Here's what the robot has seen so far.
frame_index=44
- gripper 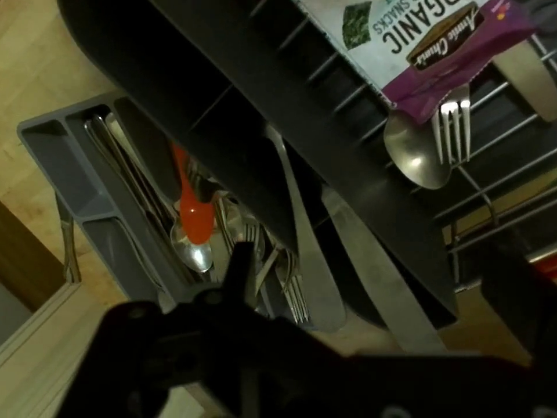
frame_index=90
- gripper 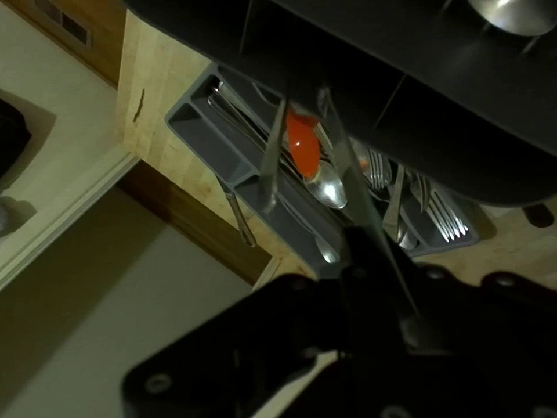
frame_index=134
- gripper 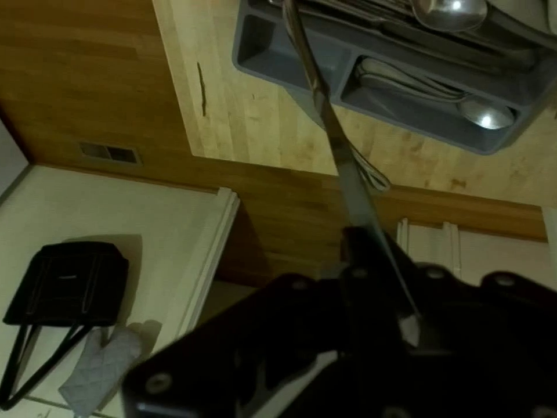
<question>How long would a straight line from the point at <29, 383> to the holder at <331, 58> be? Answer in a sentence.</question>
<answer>The point at <29, 383> and the holder at <331, 58> sit about 172.2 centimeters from each other.</answer>
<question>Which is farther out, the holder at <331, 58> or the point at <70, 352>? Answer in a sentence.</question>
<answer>Ranking the holder at <331, 58> and the point at <70, 352> by depth, the farther comes out as the point at <70, 352>.</answer>
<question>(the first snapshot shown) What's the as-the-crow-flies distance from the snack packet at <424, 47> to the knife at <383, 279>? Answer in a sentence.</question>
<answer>The vector from the snack packet at <424, 47> to the knife at <383, 279> has a length of 13.6 centimeters.</answer>
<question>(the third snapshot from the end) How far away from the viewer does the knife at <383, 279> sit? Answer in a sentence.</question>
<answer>Looking through the camera, the knife at <383, 279> is about 22.9 centimeters away.</answer>
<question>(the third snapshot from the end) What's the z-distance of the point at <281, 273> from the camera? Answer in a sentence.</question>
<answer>Looking through the camera, the point at <281, 273> is about 47.4 centimeters away.</answer>
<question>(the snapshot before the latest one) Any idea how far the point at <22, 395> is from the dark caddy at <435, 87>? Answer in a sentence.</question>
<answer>The distance of the point at <22, 395> from the dark caddy at <435, 87> is about 261.1 centimeters.</answer>
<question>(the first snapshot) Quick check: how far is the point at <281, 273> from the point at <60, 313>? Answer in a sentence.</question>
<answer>The actual distance between the point at <281, 273> and the point at <60, 313> is close to 165.7 centimeters.</answer>
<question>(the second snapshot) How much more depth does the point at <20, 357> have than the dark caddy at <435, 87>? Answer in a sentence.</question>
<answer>With the dark caddy at <435, 87> set to zero depth, the point at <20, 357> sits at 204.0 centimeters.</answer>
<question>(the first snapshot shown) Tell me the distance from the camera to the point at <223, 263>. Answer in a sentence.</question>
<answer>From where the picture was taken, the point at <223, 263> is about 48.9 centimeters away.</answer>
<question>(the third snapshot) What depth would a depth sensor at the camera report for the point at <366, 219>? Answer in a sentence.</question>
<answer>The distance between the camera and the point at <366, 219> comes out to 16.0 centimeters.</answer>
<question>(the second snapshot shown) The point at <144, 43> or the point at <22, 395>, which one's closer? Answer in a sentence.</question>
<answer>In the depth comparison of the point at <22, 395> and the point at <144, 43>, the closer one is the point at <144, 43>.</answer>
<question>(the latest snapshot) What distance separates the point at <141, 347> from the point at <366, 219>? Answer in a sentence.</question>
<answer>Measured point to point, the point at <141, 347> and the point at <366, 219> are 169.6 centimeters apart.</answer>
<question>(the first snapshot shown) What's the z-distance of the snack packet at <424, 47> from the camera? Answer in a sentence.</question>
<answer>The range from the camera to the snack packet at <424, 47> is 24.6 centimeters.</answer>
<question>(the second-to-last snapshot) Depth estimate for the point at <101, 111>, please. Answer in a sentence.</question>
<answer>The point at <101, 111> has a depth from the camera of 216.4 centimeters.</answer>
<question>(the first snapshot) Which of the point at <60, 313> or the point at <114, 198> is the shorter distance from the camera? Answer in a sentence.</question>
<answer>In the depth comparison of the point at <60, 313> and the point at <114, 198>, the closer one is the point at <114, 198>.</answer>
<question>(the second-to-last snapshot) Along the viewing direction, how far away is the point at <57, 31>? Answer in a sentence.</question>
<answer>The range from the camera to the point at <57, 31> is 215.9 centimeters.</answer>
